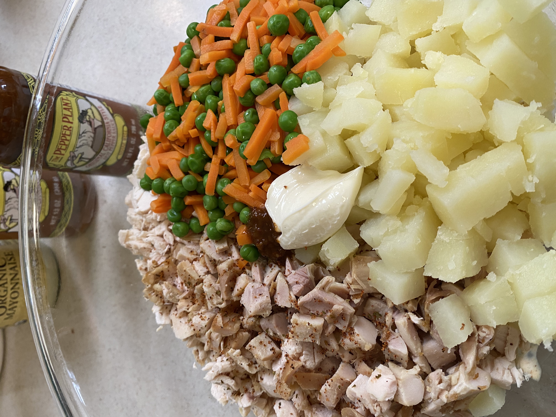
**Question:** Would a 30 mm slot accommodate the boiled diced potato at pixel <480, 187> widthwise?
**Answer:** yep

**Question:** Jaw opening for the dollop of mayonnaise at pixel <311, 204>? Measure in mm. Digits only.
**Answer:** 31

**Question:** Quick question, how long is the diced cooked chicken at pixel <337, 385>? Measure in mm. Digits only.
**Answer:** 19

**Question:** Which of the diced cooked chicken at pixel <337, 385> and the boiled diced potato at pixel <480, 187> is the camera farther from?
**Answer:** diced cooked chicken

